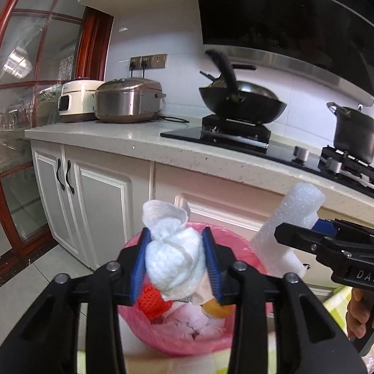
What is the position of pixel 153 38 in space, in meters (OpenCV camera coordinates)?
(-0.181, -0.886, 0.769)

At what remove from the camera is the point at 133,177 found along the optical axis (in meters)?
0.427

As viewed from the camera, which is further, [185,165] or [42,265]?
[42,265]

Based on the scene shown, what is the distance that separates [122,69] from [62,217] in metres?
0.952

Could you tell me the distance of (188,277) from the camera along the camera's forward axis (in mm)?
94

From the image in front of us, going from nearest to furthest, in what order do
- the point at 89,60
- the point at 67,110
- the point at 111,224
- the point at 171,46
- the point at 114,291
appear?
the point at 114,291 → the point at 111,224 → the point at 67,110 → the point at 171,46 → the point at 89,60

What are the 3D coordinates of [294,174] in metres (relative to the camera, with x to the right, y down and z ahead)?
(0.198, -0.024, 0.281)

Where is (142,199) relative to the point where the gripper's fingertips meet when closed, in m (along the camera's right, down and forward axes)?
(-0.105, -0.005, 0.314)

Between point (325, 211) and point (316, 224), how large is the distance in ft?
0.600

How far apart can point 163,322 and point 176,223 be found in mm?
274

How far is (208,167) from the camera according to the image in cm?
32.0

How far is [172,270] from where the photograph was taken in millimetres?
88

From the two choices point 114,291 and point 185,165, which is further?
point 185,165

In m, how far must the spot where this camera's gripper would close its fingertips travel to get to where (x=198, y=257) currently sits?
0.033

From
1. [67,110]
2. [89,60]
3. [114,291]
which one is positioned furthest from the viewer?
[89,60]

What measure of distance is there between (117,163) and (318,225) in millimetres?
438

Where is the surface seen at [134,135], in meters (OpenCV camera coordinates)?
(-0.128, -0.128, 0.412)

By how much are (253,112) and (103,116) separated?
0.580 meters

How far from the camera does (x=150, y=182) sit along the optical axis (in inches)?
16.29

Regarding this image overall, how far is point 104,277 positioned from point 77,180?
57.5 cm

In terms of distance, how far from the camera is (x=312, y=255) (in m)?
0.322

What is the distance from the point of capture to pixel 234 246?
0.307m

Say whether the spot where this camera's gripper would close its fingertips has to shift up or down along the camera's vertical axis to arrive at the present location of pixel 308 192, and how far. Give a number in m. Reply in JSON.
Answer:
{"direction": "up", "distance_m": 0.032}

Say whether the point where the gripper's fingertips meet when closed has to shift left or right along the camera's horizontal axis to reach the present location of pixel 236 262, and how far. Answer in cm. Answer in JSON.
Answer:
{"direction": "right", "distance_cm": 3.3}

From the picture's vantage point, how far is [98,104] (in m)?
0.627

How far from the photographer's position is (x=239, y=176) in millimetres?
305

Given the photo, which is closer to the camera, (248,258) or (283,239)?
(283,239)
